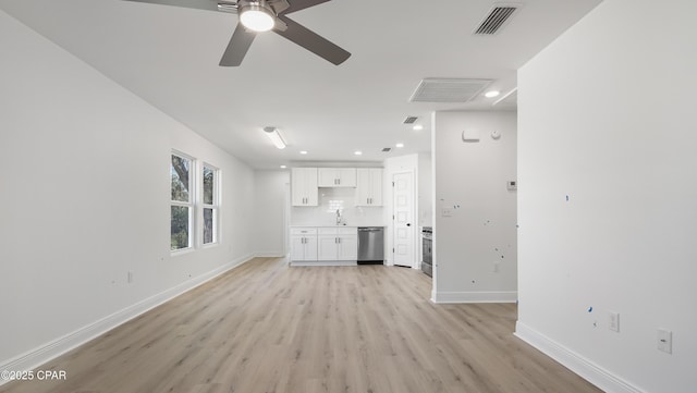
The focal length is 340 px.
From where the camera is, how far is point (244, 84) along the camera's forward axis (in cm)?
331

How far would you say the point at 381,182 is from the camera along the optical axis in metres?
8.10

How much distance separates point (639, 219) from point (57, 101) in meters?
4.07

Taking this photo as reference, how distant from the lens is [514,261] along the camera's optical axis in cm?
421

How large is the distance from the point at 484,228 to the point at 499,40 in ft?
7.70

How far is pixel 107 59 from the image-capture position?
2828mm

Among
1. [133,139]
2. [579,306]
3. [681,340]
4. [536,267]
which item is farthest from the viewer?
[133,139]

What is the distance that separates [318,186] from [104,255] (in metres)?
5.16

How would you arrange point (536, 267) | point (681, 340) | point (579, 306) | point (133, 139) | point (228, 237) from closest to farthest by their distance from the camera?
point (681, 340), point (579, 306), point (536, 267), point (133, 139), point (228, 237)

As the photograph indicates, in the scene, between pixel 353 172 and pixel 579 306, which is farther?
pixel 353 172

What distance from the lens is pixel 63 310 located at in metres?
2.65

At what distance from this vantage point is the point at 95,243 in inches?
119

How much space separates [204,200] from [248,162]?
252 centimetres

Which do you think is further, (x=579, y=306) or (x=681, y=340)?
(x=579, y=306)

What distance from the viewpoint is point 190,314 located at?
374cm

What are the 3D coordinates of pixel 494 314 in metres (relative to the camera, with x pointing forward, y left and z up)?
(3.71, -1.62, -1.30)

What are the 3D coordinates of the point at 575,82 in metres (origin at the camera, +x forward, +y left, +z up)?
(2.36, -1.60, 0.81)

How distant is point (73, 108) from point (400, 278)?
197 inches

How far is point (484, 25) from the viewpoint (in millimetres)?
2322

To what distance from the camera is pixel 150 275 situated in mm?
3971

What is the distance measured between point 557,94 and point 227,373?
316 centimetres

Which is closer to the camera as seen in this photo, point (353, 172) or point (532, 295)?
point (532, 295)

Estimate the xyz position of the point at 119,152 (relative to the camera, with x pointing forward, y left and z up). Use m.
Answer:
(3.39, 2.32, 0.44)
